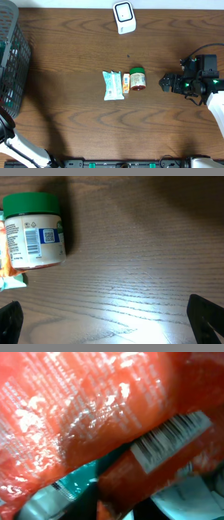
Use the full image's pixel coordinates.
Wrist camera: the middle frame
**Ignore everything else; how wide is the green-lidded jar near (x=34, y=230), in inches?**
2.5

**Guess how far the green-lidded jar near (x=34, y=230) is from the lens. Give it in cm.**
17.9

